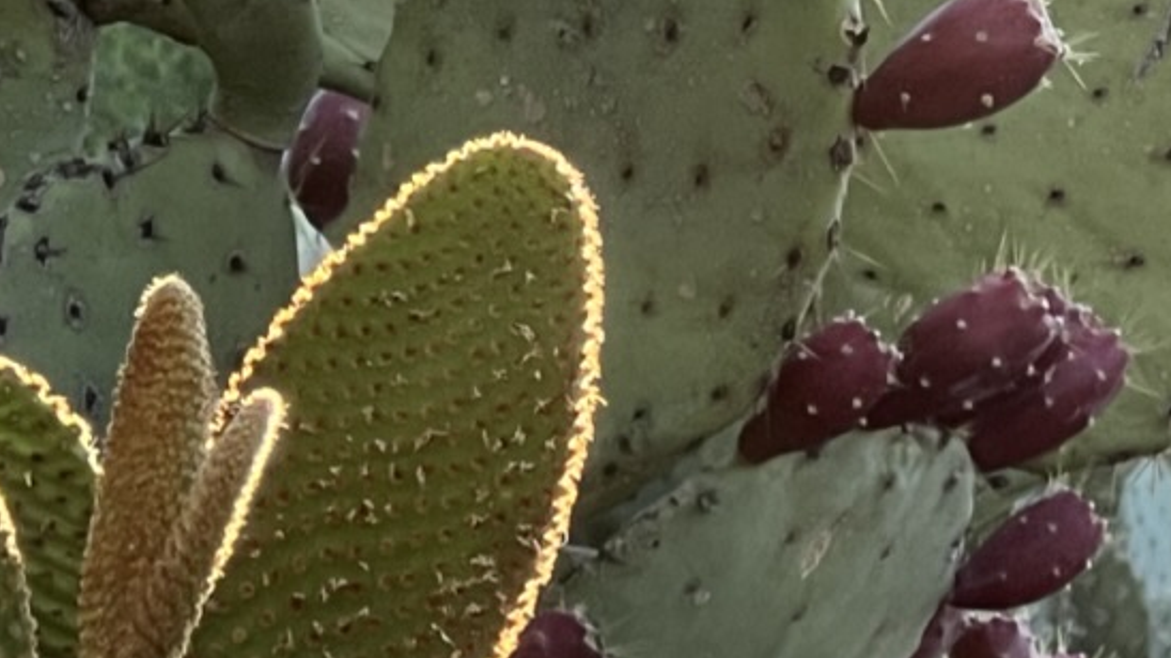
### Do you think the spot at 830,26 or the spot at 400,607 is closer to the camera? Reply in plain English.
The spot at 400,607 is closer.

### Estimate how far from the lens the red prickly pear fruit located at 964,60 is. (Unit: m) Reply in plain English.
Somewhere near 1.47 meters.

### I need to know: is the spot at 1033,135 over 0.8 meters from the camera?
yes

